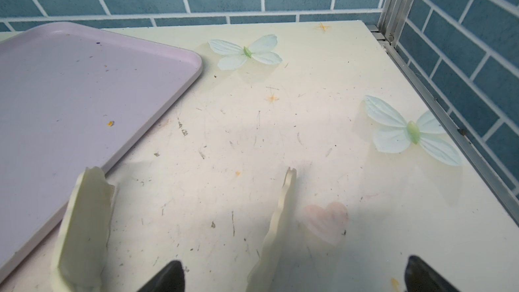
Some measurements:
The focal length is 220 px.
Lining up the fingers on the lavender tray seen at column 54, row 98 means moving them 25.5 cm to the left and 1.7 cm up.
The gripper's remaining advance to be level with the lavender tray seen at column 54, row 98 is 17.8 cm.
